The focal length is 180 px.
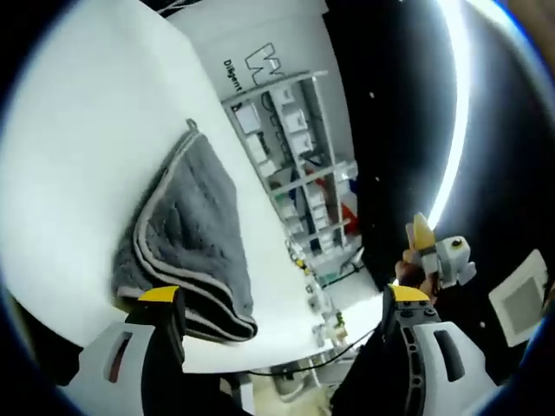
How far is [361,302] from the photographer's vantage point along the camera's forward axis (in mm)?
4638

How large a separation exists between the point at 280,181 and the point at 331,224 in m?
1.688

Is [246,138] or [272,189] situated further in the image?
[272,189]

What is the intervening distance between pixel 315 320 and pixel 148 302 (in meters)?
1.113

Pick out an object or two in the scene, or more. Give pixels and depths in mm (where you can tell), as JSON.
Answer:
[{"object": "white table", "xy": [78, 165]}, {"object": "folded dark grey towel", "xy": [186, 238], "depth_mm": 142}]

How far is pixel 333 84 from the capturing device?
2498mm

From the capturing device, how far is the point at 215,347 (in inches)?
5.33

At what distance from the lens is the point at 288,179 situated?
346.6 cm

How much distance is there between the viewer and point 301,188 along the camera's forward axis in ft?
11.951

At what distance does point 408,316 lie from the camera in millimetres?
62

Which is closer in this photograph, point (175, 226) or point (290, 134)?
point (175, 226)

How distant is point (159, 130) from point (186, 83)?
319mm

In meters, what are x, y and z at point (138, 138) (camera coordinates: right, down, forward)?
(-0.158, -0.077, 0.148)

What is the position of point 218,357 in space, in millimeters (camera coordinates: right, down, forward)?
(-62, 148, 129)

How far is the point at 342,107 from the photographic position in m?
2.813

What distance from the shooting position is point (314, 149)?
10.468 feet

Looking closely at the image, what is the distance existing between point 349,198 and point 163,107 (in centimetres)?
454.5

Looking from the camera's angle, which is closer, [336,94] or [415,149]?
[415,149]
